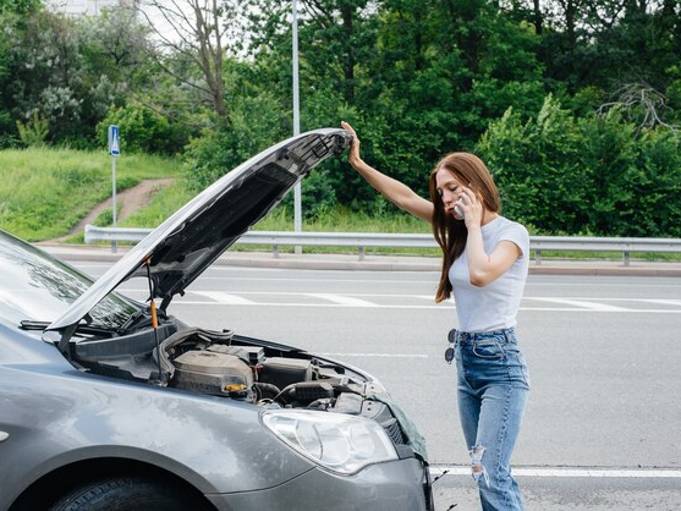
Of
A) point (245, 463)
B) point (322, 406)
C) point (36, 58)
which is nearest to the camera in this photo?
point (245, 463)

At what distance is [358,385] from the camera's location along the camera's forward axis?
11.8 ft

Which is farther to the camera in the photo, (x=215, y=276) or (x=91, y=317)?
(x=215, y=276)

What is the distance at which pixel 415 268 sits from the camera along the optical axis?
17.5 metres

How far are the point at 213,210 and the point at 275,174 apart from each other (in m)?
0.40

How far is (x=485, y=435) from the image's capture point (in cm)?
330

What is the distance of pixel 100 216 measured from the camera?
24.7 m

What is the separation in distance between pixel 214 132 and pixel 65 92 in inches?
474

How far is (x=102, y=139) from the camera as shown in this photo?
124 feet

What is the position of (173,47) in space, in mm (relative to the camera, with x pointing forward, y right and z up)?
(30611, -5995, 7461)

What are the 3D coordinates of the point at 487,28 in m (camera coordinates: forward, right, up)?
(29.98, 5.16, 7.97)

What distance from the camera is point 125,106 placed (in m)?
39.4

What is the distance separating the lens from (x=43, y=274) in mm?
3653

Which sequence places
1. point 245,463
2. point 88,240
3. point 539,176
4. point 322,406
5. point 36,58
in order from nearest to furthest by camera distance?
point 245,463 < point 322,406 < point 88,240 < point 539,176 < point 36,58

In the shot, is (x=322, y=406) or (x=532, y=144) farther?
(x=532, y=144)

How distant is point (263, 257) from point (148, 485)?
16156mm

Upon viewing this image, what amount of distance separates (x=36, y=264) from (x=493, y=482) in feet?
7.02

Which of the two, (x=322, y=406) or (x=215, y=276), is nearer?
(x=322, y=406)

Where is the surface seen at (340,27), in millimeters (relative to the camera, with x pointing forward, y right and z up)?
(28798, 0, 7690)

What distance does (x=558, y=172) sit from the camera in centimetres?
2492

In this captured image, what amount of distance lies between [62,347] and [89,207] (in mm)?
24182

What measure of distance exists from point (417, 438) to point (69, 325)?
137 cm

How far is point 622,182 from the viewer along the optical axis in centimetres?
2494
